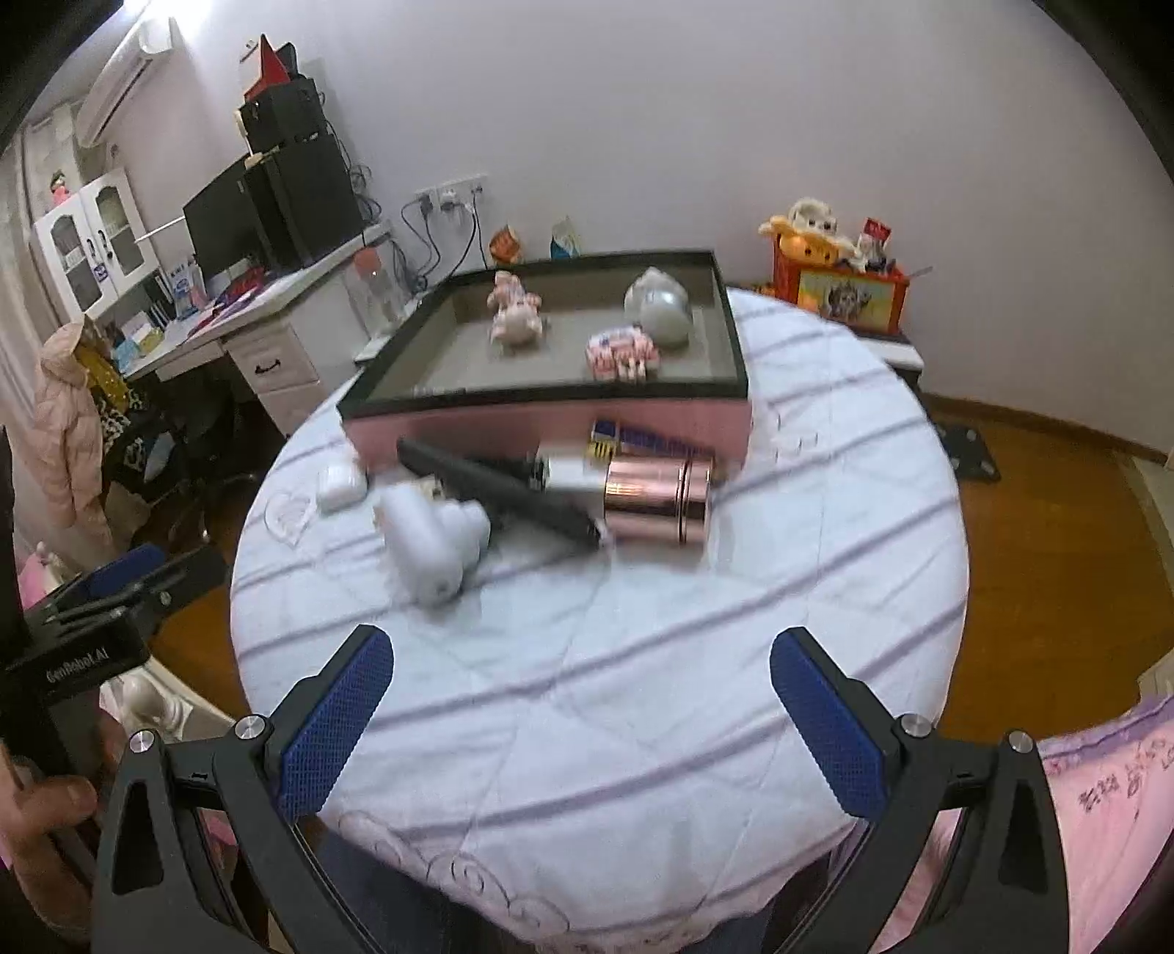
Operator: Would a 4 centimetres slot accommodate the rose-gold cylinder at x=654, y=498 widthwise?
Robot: no
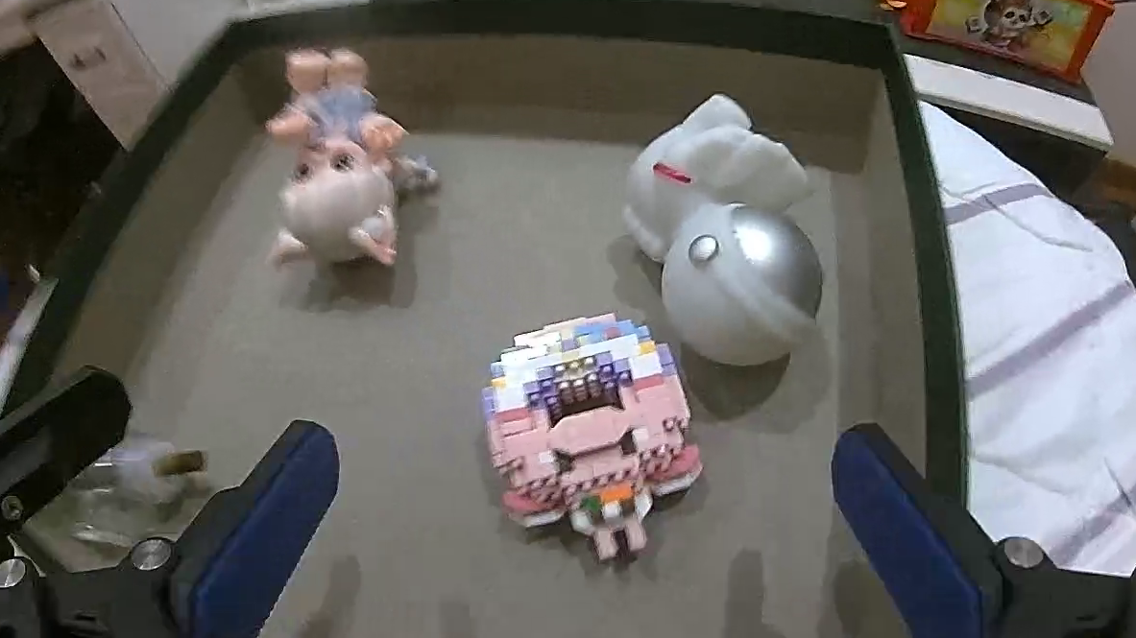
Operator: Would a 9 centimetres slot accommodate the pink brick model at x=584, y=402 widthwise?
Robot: yes
